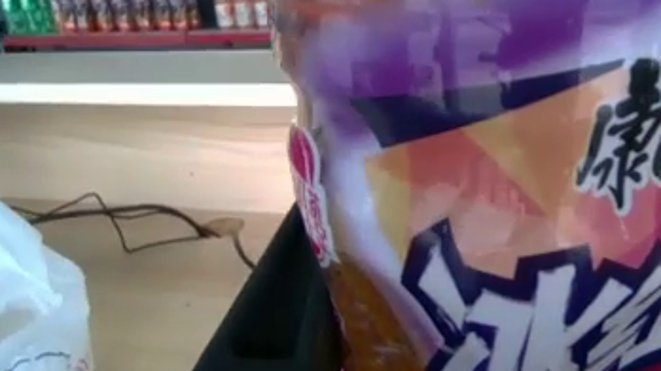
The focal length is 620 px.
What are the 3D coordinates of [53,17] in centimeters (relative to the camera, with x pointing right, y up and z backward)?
(-83.3, 51.5, -208.7)

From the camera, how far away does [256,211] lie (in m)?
0.594

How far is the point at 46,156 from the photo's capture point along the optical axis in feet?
2.186

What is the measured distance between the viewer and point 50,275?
417 mm

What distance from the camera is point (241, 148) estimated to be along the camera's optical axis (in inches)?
22.35

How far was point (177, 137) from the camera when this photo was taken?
591 mm

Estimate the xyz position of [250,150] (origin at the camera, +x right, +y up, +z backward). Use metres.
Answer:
(-0.066, 0.030, -0.565)

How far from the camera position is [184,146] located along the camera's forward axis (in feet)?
1.941

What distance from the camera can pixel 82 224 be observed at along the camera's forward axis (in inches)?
24.41

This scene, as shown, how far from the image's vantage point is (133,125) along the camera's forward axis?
1.983 feet

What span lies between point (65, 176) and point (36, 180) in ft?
0.127

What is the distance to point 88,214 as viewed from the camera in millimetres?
632

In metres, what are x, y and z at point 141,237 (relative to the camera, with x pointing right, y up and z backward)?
(-0.163, -0.047, -0.585)
